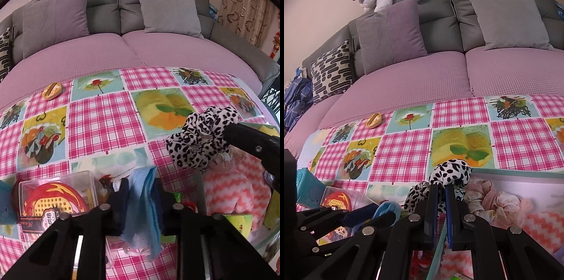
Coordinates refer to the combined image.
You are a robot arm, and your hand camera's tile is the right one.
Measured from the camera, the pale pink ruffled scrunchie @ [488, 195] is 164 mm away.
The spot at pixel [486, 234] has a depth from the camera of 58 mm.
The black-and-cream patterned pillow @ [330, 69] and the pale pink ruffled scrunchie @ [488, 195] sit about 1142 mm from each other.
